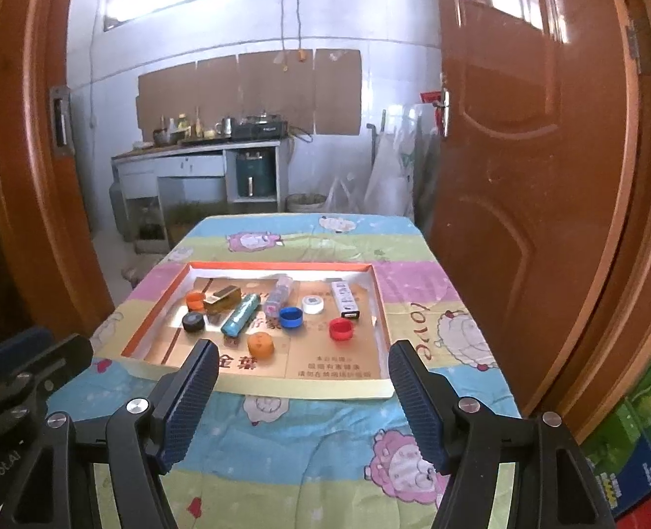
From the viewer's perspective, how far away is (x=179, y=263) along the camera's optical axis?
52.6 centimetres

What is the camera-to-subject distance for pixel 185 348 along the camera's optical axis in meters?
0.331

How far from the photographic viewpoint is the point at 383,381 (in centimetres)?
26.6

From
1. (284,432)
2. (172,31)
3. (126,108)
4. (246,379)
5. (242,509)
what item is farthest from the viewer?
(126,108)

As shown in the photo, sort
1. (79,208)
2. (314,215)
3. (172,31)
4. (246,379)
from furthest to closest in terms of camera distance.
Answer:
(172,31) → (314,215) → (79,208) → (246,379)

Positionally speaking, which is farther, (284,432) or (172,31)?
(172,31)

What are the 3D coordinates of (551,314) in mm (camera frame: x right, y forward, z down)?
(466, 491, 102)

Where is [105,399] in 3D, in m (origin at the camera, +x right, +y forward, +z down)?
(-0.240, 0.245, 0.151)

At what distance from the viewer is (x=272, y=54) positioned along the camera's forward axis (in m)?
1.787

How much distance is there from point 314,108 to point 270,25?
0.762 m

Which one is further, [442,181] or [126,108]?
[126,108]

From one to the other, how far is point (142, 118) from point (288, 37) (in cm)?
134.5

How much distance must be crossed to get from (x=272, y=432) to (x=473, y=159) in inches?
35.20

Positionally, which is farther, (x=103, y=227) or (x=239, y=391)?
(x=103, y=227)

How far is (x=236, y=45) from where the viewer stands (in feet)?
5.719

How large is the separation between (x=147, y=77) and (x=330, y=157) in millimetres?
1674

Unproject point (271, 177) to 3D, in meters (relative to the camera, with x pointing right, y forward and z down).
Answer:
(-0.337, 1.833, -0.548)

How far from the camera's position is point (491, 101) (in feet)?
2.136

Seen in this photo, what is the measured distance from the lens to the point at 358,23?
1.673 metres

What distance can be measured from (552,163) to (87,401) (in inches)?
33.21

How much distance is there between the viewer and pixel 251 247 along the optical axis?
594mm

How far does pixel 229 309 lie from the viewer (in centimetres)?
40.3

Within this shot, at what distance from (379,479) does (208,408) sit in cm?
17.8
